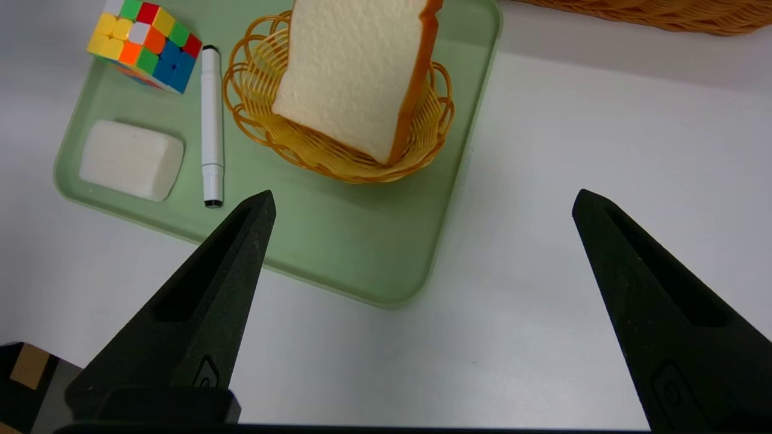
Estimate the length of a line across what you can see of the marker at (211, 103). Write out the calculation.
Actual span ≈ 15.2 cm
Edge pixels: (210, 45), (213, 207)
Apparent span = √((213 − 210)² + (207 − 45)²) = 162 px
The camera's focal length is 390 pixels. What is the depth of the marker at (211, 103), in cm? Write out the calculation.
Depth = focal length × actual span ÷ apparent span = 390 × 15.2 ÷ 162 = 36.6 cm
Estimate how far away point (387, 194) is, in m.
0.317
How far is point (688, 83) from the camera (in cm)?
28.6
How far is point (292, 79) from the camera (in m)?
0.293
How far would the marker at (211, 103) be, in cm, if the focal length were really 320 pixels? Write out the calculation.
Depth = focal length × actual span ÷ apparent span = 320 × 15.2 ÷ 162 = 30.0 cm
